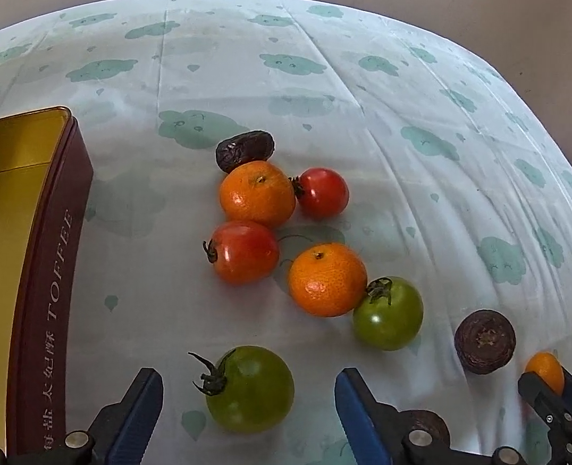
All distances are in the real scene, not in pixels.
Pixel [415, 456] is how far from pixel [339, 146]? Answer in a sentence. The Euclidean distance from pixel [339, 146] to pixel [415, 456] measures 22.0cm.
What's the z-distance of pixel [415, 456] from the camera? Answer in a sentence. In camera coordinates, pixel [415, 456] has a depth of 6.0cm.
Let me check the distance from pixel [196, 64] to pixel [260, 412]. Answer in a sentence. The straight-line distance between pixel [196, 64] and pixel [260, 412] is 29.3cm.
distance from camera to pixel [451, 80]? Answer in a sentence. Pixel [451, 80] sits 41.0cm from the camera.
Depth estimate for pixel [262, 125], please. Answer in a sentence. Pixel [262, 125] appears at a camera distance of 24.0cm.
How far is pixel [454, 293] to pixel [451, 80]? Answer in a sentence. From pixel [454, 293] to pixel [451, 80] it is 37.1cm.
